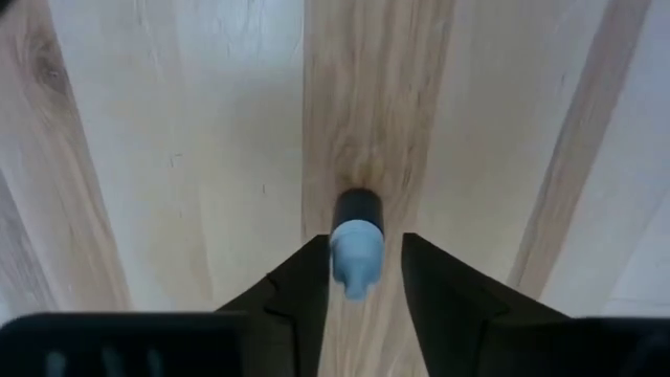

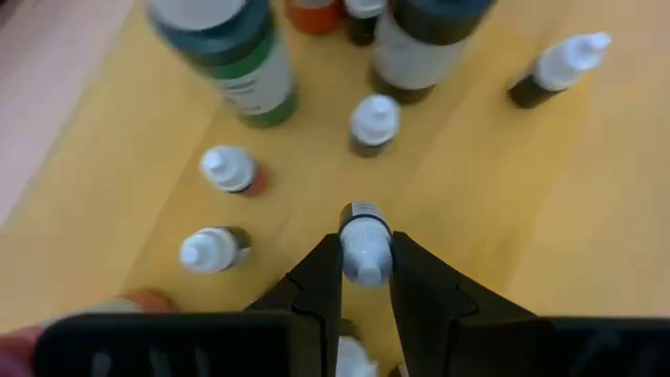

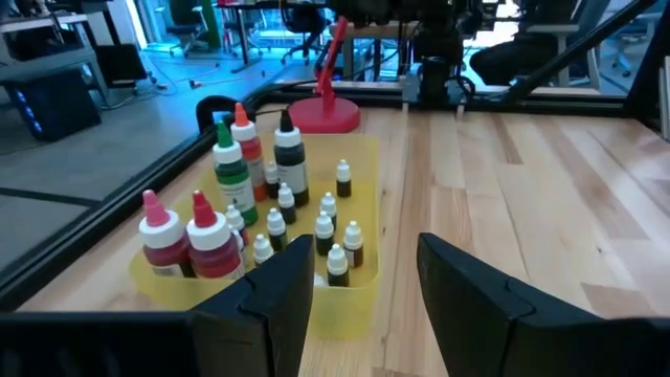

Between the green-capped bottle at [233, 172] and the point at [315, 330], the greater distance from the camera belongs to the green-capped bottle at [233, 172].
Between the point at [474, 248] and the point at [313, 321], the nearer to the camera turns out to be the point at [313, 321].
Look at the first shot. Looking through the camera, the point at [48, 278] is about 172 millimetres away.
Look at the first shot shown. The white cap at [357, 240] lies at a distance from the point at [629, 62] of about 104 millimetres.
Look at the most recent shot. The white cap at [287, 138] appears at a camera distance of 365 millimetres.
